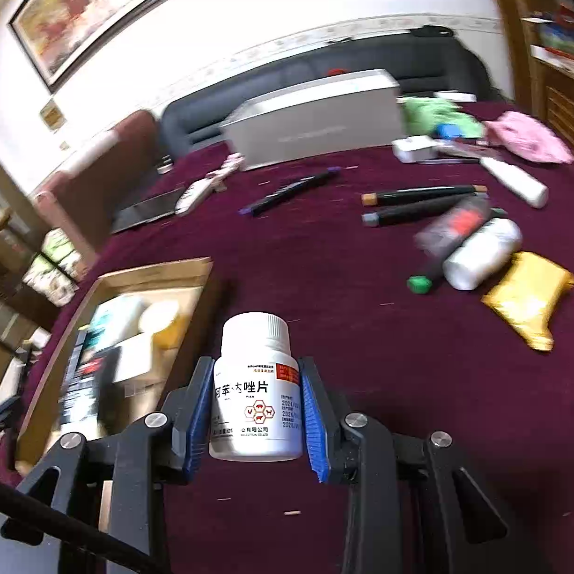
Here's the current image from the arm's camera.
**Question:** What would you say the width of the white pill bottle is? Answer in a sentence.
**Answer:** A grasp on the white pill bottle requires a jaw opening of about 30 mm.

**Question:** Distance from camera: which is greater, the long grey carton or the white pill bottle? Answer in a sentence.
**Answer:** Measured from the camera, the farther of the long grey carton and the white pill bottle is the long grey carton.

**Question:** What's the camera depth reading for the box? Answer in a sentence.
**Answer:** Measured from the camera, the box is 330 mm away.

